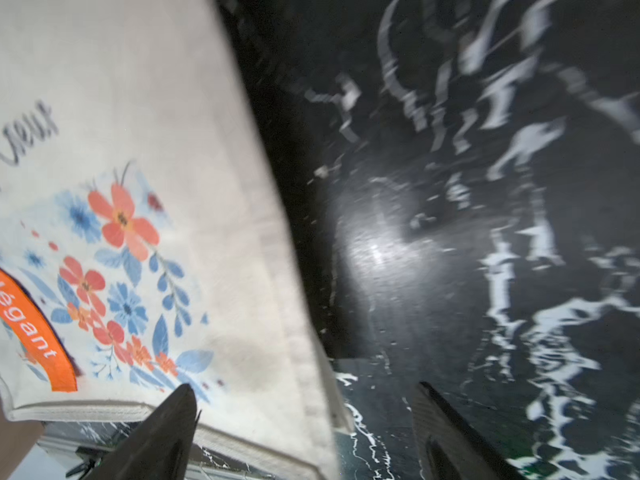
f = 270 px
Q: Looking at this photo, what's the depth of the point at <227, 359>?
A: It's about 16.4 centimetres away.
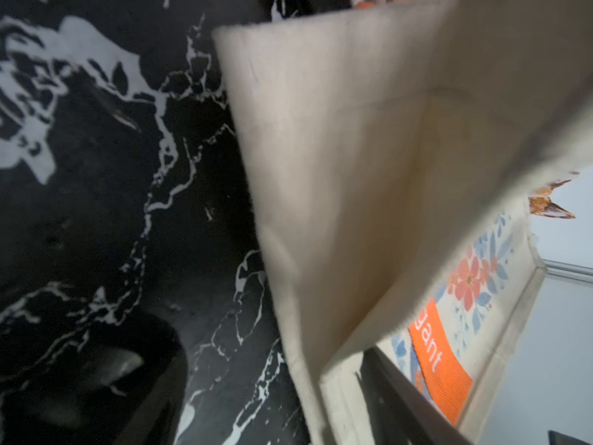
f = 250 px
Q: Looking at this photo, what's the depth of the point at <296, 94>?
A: It's about 8.9 centimetres away.
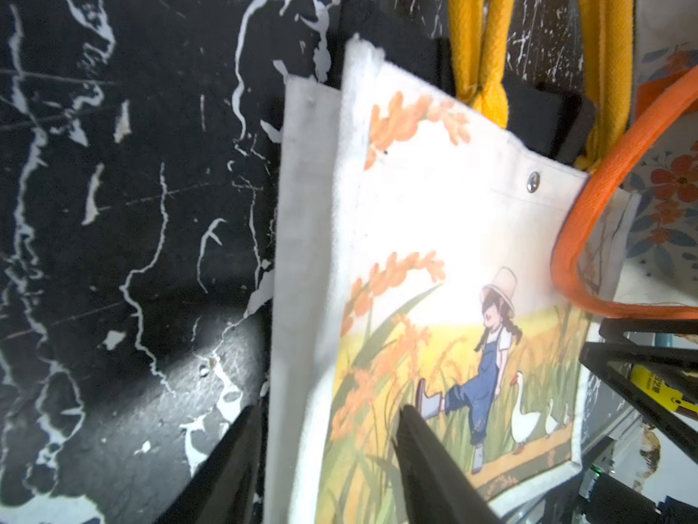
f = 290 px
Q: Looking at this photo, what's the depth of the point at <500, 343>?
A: It's about 20.1 centimetres away.
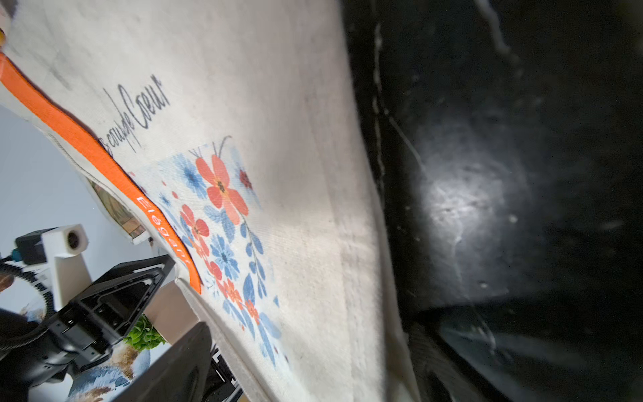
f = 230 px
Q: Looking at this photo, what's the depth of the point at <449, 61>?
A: It's about 4.4 centimetres away.
